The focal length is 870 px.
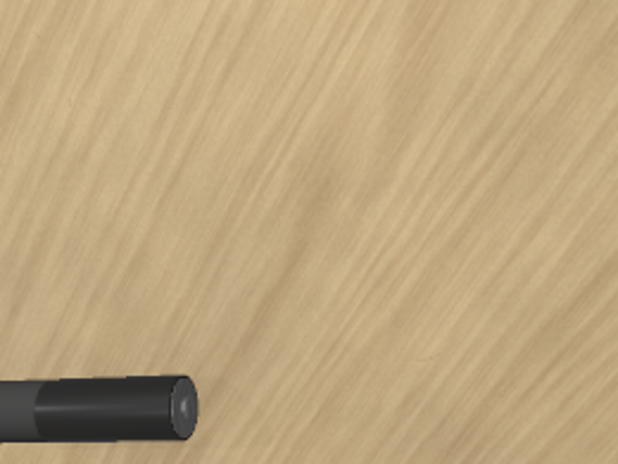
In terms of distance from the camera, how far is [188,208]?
182 millimetres

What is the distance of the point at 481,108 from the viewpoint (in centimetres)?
16.0

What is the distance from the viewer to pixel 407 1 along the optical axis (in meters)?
0.159

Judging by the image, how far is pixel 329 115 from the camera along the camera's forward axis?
168mm

